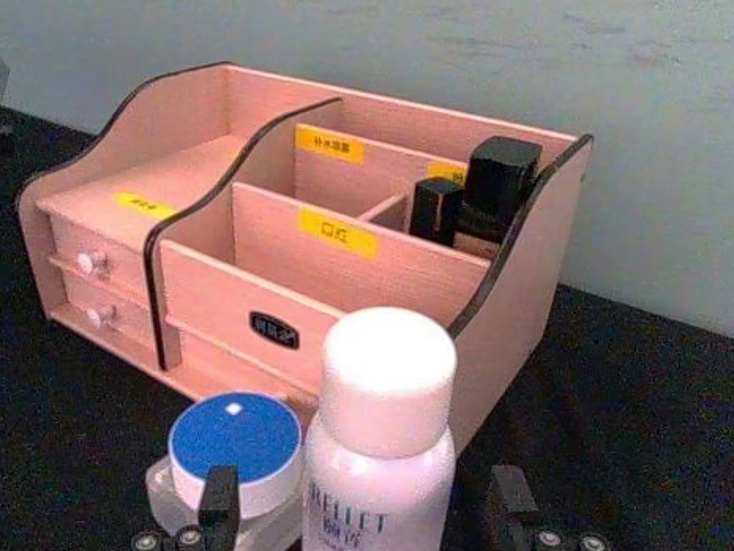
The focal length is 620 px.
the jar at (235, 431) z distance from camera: 9.9 in.
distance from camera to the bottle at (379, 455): 6.3 in.
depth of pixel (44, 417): 12.9 in.
